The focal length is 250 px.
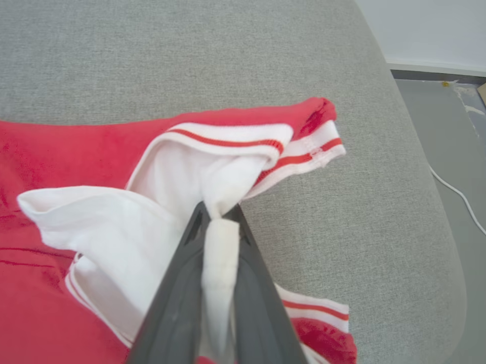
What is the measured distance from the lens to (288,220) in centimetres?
20.2

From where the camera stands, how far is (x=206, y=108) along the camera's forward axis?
0.705ft

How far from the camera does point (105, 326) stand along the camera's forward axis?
14.2 centimetres

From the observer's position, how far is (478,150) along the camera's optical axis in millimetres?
806

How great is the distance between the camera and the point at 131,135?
7.19 inches

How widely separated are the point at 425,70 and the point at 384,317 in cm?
82.6

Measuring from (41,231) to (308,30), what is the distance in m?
0.319

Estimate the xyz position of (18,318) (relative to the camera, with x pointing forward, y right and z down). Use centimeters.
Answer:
(13.2, -13.8, 8.4)

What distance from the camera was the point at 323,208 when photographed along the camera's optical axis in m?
0.214

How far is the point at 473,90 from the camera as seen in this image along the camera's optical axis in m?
0.903

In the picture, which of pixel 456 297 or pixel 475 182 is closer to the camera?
pixel 456 297

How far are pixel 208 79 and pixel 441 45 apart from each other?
77.7 centimetres

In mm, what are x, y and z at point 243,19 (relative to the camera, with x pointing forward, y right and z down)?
(270, -1, -170)

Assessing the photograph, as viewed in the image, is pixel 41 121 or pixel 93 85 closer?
pixel 41 121

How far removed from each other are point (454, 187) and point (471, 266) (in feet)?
0.718

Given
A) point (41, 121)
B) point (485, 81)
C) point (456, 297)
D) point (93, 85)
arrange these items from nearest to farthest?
point (41, 121), point (93, 85), point (456, 297), point (485, 81)

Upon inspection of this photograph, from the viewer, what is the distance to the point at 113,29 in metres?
0.224
